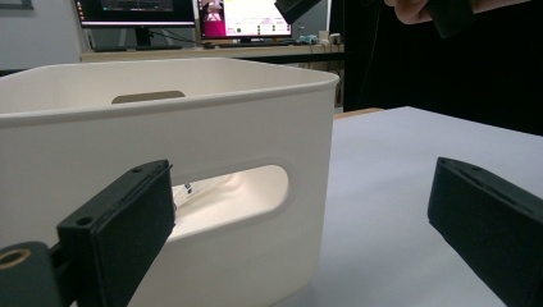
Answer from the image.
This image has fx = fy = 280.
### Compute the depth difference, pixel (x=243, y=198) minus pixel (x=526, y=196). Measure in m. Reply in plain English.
The camera's distance to pixel (x=243, y=198) is greater than its distance to pixel (x=526, y=196) by 0.24 m.

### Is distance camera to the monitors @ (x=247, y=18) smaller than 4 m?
Yes

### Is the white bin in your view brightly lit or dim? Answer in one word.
Dim

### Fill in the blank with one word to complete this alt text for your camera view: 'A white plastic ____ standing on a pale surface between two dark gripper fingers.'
bin

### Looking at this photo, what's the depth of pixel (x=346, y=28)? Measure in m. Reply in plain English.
Seen from the camera, pixel (x=346, y=28) lies at a depth of 1.54 m.

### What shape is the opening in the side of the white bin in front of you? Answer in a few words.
Elongated with rounded ends

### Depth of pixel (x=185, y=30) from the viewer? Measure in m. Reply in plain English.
Pixel (x=185, y=30) appears at a camera distance of 2.00 m.

